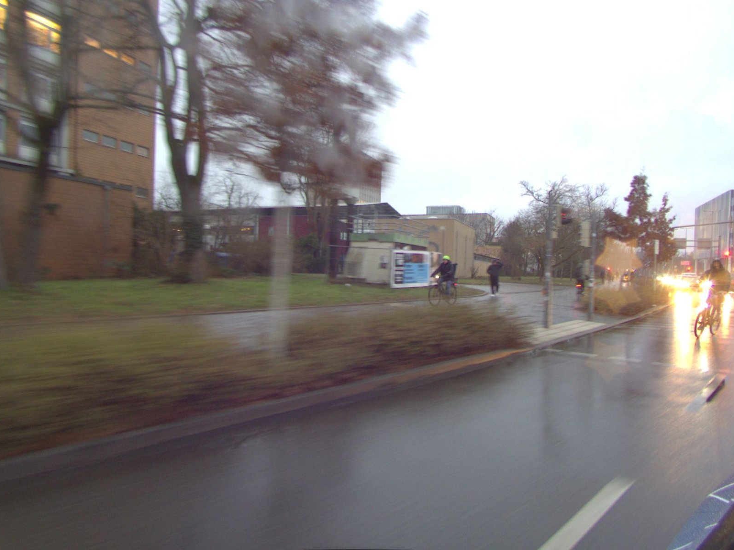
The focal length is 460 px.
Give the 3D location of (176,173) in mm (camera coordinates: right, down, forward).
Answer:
(-7253, -3739, 17189)

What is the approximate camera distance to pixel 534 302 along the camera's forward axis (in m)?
18.7

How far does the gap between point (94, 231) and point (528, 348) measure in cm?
2206

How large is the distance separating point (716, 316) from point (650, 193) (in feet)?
31.2

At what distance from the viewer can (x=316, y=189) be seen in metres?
6.65

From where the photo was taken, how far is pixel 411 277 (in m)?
22.2

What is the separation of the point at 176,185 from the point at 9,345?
48.0 feet

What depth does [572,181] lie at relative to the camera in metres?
52.0

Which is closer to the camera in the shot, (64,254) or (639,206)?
(639,206)

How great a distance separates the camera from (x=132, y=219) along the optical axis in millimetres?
25771

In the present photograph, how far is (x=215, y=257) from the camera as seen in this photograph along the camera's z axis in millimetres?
24358

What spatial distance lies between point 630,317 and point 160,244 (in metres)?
22.3

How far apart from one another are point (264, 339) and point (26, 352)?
9.08 feet

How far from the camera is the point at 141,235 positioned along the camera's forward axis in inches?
911

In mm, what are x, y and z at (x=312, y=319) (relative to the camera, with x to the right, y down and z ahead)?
(-800, 634, 6686)

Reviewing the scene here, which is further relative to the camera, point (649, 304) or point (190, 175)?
point (649, 304)

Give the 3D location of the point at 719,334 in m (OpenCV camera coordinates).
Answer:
(8.87, 1.44, 11.64)

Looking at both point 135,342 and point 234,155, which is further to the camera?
point 234,155

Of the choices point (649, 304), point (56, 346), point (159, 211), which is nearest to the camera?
point (56, 346)

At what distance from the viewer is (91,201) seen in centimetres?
2251

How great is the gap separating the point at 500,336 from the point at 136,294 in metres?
10.5

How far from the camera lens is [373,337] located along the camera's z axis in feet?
22.9

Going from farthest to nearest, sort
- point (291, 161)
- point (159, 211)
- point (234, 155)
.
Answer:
point (159, 211), point (291, 161), point (234, 155)
